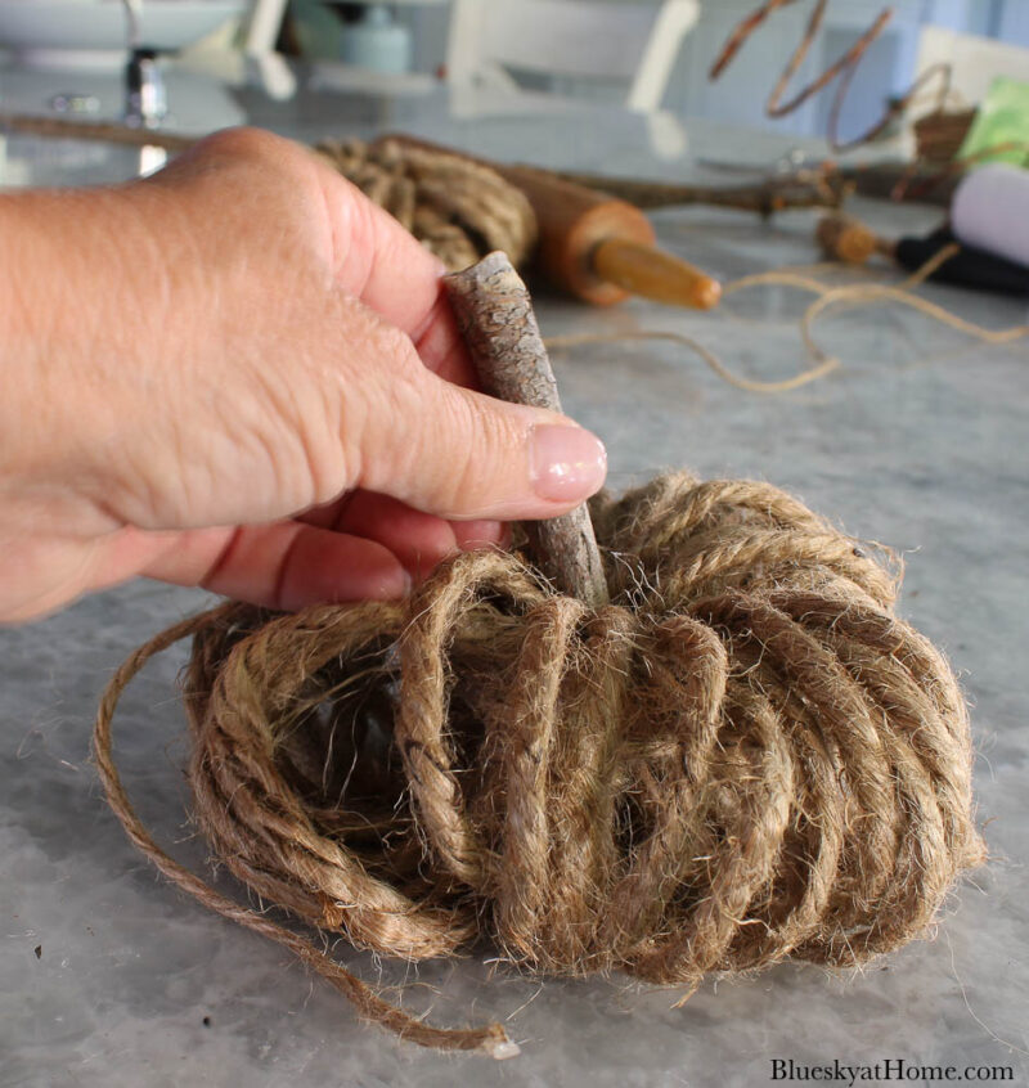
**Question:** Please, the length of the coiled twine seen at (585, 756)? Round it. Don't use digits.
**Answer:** Sixteen centimetres

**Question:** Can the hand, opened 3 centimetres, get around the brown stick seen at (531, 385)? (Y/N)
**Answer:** Y

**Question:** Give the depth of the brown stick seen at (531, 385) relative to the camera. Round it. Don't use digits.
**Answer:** Forty-one centimetres

